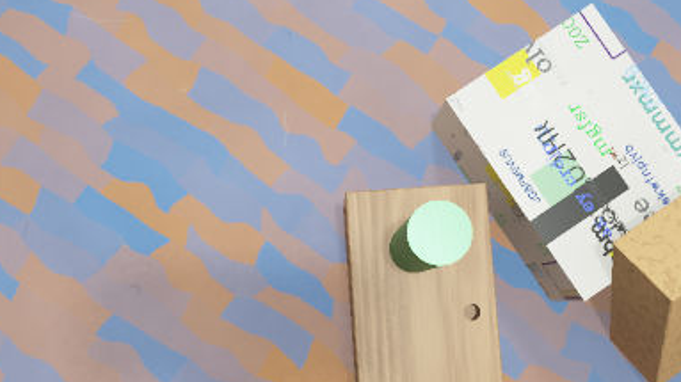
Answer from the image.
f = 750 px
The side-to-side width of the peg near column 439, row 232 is 17 millimetres.
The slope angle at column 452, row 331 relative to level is 0 deg.
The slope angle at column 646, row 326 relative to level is 90 deg.
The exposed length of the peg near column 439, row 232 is 64 millimetres.
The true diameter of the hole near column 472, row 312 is 6 millimetres.
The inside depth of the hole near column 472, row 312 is 9 millimetres.
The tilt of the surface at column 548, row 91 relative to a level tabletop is 0 deg.
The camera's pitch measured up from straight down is 8 deg.
